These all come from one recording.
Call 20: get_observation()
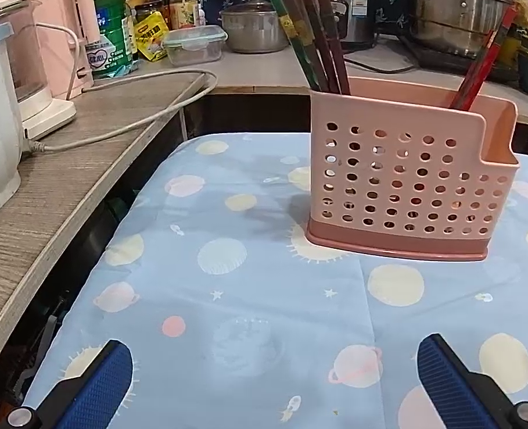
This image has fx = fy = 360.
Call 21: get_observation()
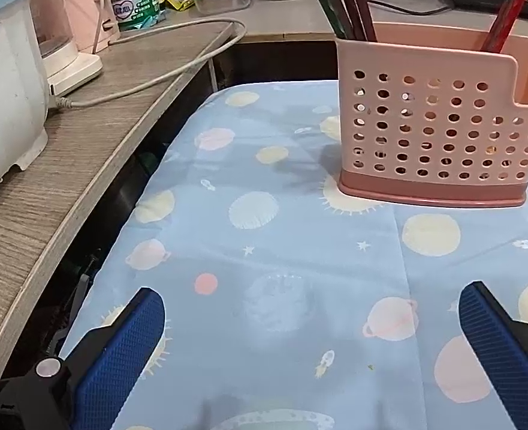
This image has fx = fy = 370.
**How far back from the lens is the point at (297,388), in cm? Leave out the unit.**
22

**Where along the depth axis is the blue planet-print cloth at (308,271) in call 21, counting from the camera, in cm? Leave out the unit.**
28

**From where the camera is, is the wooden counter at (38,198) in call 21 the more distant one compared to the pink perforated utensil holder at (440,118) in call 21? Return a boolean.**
True

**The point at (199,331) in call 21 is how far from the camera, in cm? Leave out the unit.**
26

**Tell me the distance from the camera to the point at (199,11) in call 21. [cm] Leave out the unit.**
76

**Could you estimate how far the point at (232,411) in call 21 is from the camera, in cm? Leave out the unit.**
21

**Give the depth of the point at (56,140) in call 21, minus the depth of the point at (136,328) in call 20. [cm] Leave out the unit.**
10

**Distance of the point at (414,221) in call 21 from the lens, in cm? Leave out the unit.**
30

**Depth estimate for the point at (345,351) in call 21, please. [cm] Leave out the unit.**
23

